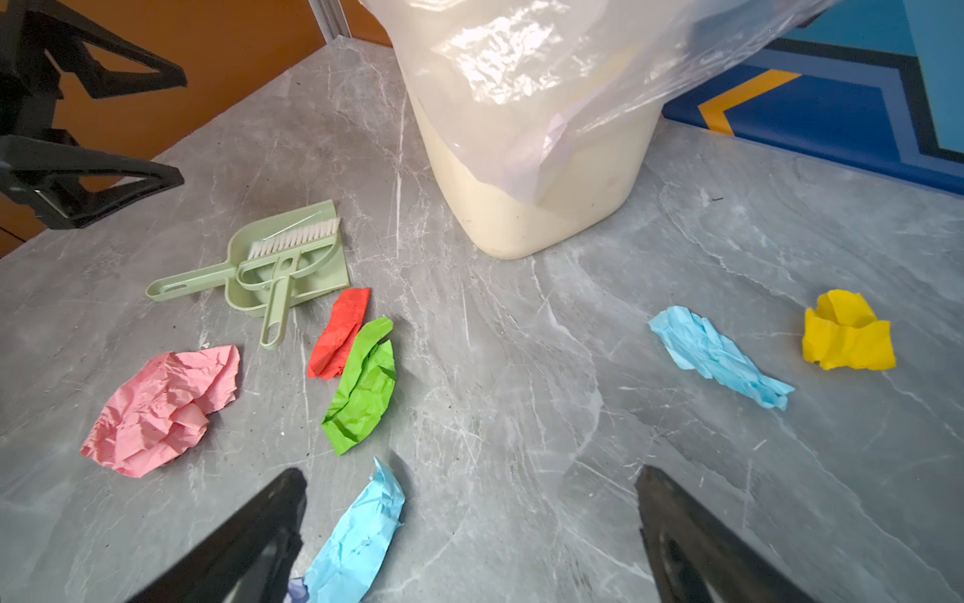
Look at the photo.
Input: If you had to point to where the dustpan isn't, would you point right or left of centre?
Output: right
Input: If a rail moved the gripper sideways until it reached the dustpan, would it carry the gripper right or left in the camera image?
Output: left
